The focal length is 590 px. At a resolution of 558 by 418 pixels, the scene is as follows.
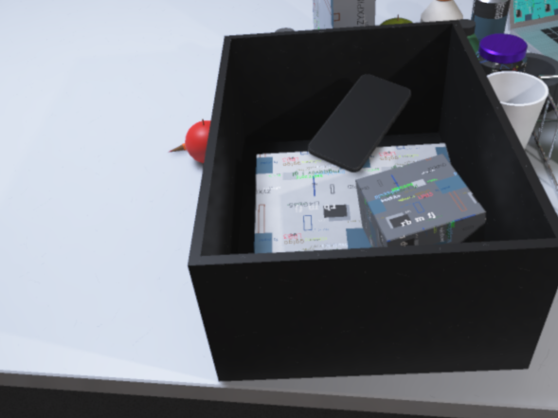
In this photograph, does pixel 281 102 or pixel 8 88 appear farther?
pixel 8 88

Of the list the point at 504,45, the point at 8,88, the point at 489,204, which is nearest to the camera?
the point at 489,204

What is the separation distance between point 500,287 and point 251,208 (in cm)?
36.0

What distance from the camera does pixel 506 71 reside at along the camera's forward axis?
77.0cm

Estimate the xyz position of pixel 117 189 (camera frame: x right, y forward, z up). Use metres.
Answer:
(-0.223, 0.819, 0.028)

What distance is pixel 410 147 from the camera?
698 millimetres

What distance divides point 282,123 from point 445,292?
0.425 m

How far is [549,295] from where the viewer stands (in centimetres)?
49.2

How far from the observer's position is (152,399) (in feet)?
4.351

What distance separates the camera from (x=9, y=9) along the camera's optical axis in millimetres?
1324

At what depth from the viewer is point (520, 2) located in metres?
1.039

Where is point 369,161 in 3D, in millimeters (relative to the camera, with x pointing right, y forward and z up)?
(105, 688, 55)

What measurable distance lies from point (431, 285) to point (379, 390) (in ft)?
0.453

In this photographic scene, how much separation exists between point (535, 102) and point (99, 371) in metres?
0.584

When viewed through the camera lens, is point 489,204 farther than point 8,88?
No

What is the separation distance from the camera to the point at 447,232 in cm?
52.5

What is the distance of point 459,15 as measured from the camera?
89.6 centimetres

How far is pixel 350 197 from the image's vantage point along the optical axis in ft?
2.151

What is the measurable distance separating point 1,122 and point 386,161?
65.2cm

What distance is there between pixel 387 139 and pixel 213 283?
451 mm

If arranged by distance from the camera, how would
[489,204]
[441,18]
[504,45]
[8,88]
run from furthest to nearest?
1. [8,88]
2. [441,18]
3. [504,45]
4. [489,204]

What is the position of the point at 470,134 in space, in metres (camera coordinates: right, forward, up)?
(0.224, 0.688, 0.088)
